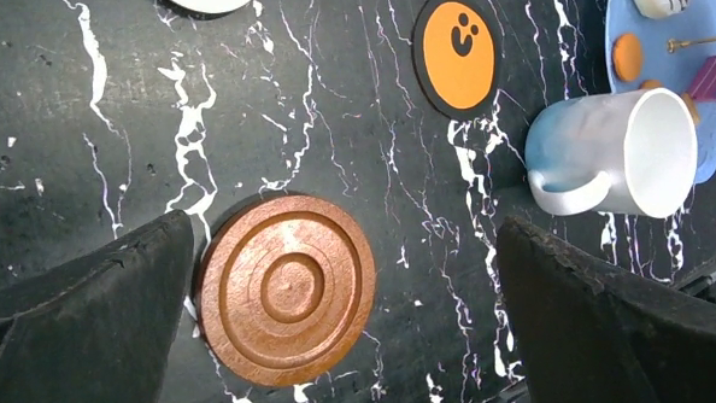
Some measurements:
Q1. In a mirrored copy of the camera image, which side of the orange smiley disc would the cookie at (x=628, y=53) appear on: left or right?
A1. left

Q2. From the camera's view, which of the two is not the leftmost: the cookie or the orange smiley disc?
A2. the cookie

